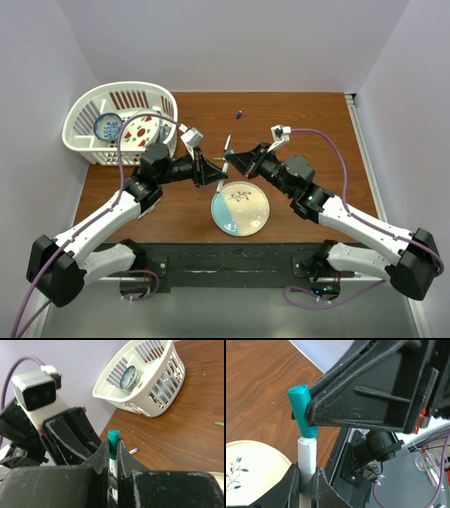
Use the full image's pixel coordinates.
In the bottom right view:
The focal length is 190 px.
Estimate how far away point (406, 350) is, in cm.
13.0
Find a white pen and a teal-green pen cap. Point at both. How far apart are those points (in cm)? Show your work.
White pen: pixel (307, 458), depth ≈ 12.1 cm
Teal-green pen cap: pixel (303, 412), depth ≈ 11.1 cm
Offset in the image plane ≈ 2.8 cm
Depth offset = 12.1 - 11.1 = 1.0 cm
Total distance = √(offset in the image plane² + depth offset²) = √(2.8² + 1.0²) = 3.0 cm
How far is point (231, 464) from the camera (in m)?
0.348
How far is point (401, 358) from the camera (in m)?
0.135
